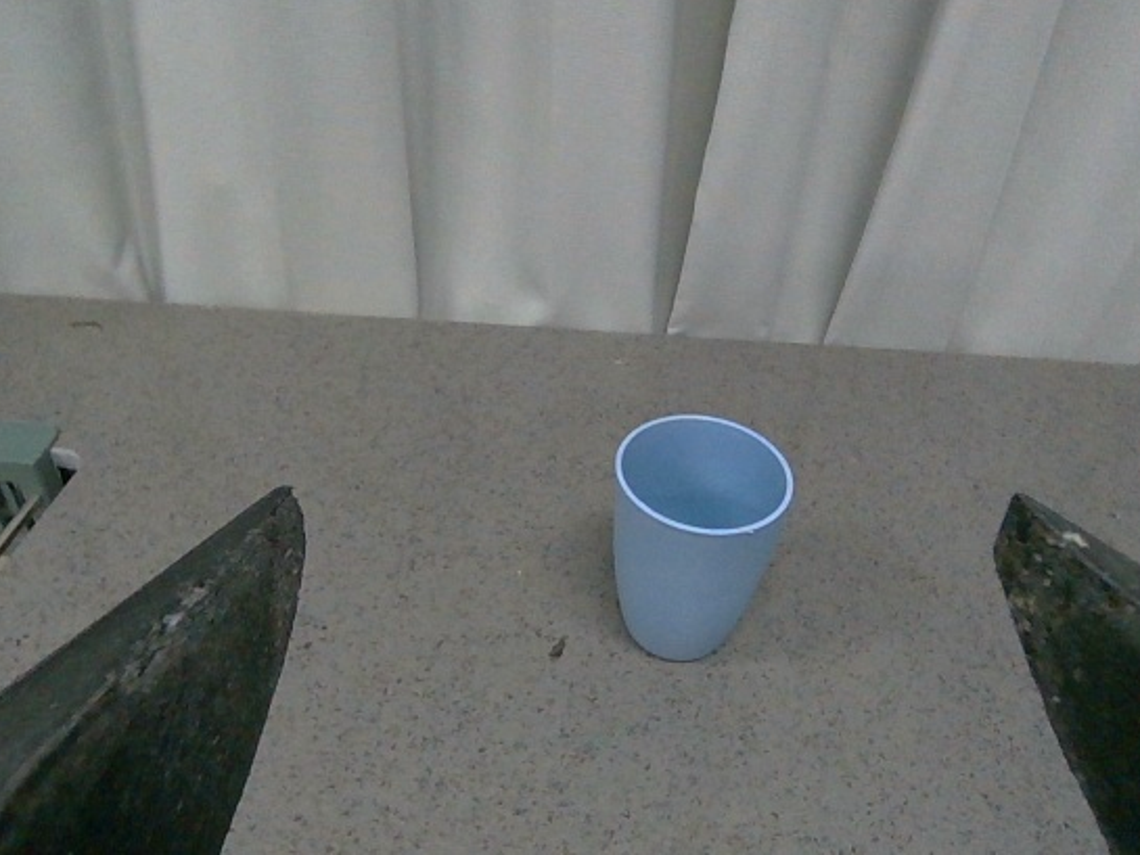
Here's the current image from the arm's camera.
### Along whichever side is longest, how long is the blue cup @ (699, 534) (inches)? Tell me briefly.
From one end to the other, the blue cup @ (699, 534) is roughly 4.6 inches.

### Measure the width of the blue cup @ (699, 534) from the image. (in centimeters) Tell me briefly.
The blue cup @ (699, 534) is approximately 7.3 centimeters in width.

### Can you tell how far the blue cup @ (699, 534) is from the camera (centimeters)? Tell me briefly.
The blue cup @ (699, 534) appears at a camera distance of 34.3 centimeters.

